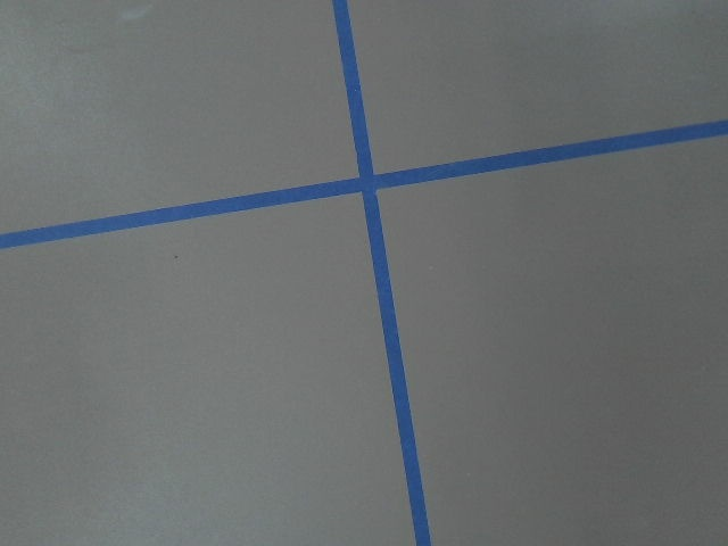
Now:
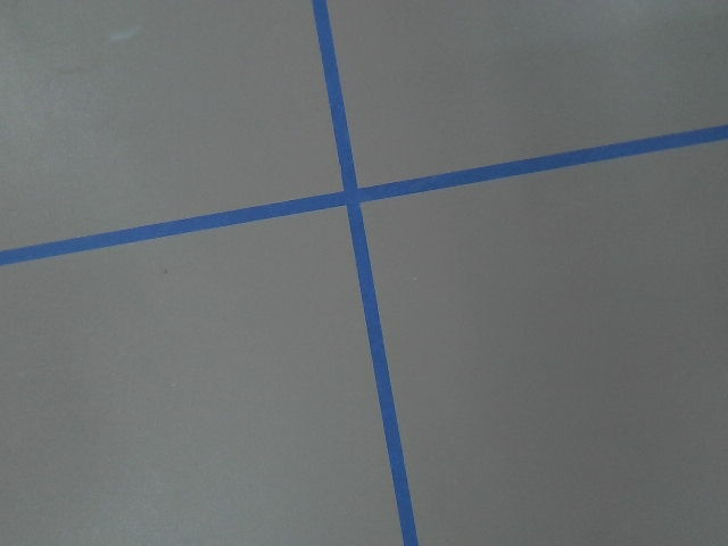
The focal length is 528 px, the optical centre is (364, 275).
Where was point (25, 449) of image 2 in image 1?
[31, 436]
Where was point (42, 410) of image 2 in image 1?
[49, 396]
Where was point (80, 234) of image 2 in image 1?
[89, 218]
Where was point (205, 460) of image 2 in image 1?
[214, 449]
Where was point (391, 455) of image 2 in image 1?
[404, 447]
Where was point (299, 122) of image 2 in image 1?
[315, 106]
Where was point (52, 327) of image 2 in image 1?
[60, 311]
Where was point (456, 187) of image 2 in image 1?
[475, 175]
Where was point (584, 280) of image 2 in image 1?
[603, 272]
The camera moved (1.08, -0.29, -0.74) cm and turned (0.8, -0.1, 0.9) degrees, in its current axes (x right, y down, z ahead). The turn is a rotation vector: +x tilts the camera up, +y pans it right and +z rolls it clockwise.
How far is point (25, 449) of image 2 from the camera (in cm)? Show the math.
In image 1: (31, 436)
Lens distortion: small
Corrected for the turn = (31, 436) rotated by (-0.8, 0.1, -0.9) degrees = (33, 449)
Disparity in x = 33 - 25 = 8 px, too small to triangulate
Estimated depth ≈ 37.6 cm
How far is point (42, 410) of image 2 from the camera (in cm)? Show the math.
In image 1: (49, 396)
Lens distortion: small
Corrected for the turn = (49, 396) rotated by (-0.8, 0.1, -0.9) degrees = (51, 409)
Disparity in x = 51 - 42 = 9 px, too small to triangulate
Estimated depth ≈ 37.7 cm
